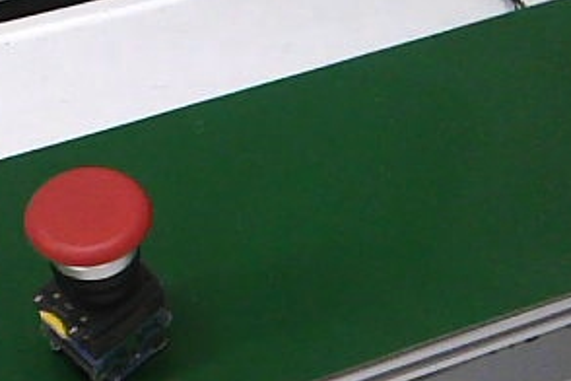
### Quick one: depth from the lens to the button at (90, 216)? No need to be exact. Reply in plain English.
Maybe 11 inches.

